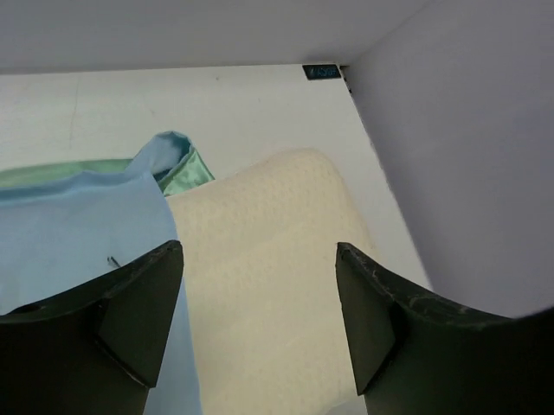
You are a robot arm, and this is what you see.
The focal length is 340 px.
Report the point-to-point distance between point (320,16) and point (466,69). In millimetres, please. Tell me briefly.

The distance from point (320,16) to point (466,69) is 311 mm.

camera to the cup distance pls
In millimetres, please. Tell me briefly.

I can't spot any cup.

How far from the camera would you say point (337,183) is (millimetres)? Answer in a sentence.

From the look of it, point (337,183) is 518 mm from the camera.

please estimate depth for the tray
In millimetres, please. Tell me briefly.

I don't see the tray anywhere in the frame.

